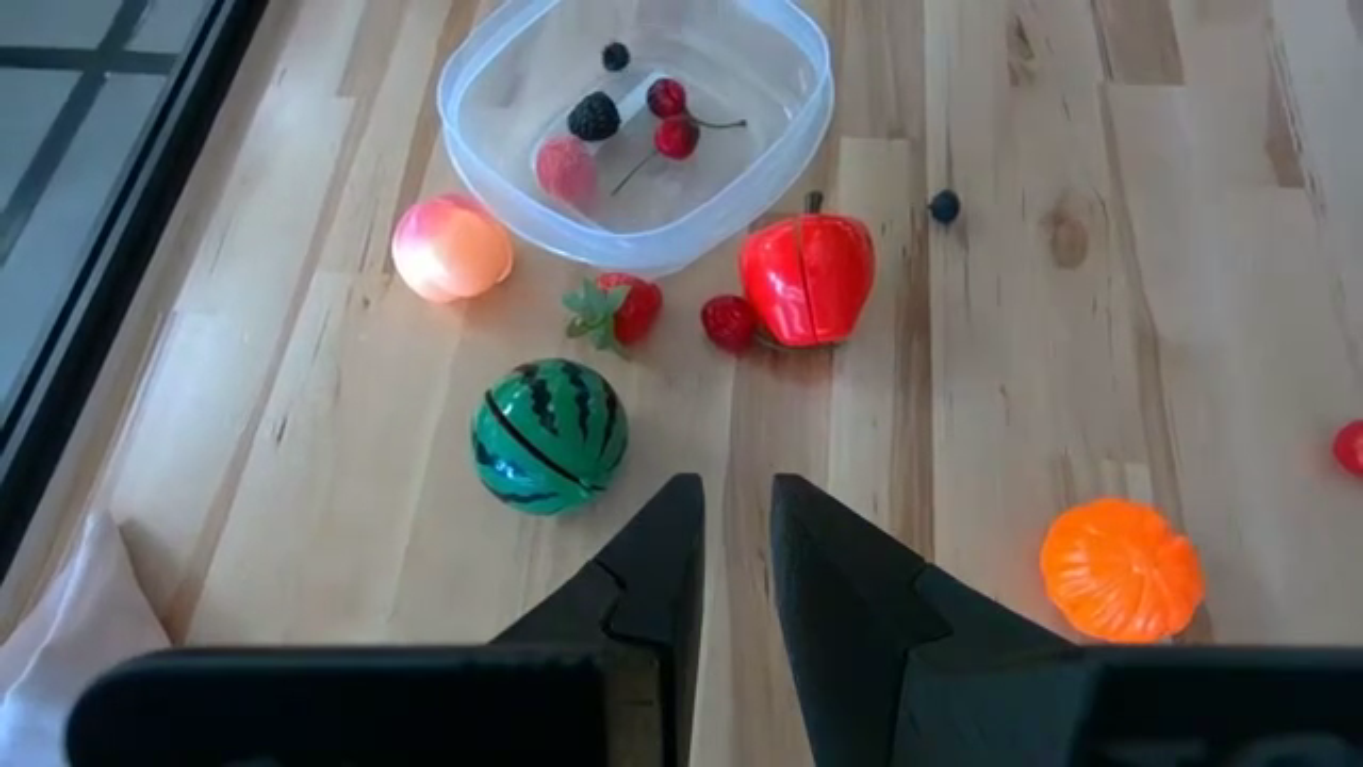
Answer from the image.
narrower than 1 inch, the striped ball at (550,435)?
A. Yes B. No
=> B
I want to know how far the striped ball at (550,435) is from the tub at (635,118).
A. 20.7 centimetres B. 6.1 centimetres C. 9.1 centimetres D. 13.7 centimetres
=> A
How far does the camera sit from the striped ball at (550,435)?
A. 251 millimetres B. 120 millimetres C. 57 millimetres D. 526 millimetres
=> A
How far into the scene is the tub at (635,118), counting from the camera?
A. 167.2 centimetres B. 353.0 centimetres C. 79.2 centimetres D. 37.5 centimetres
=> D
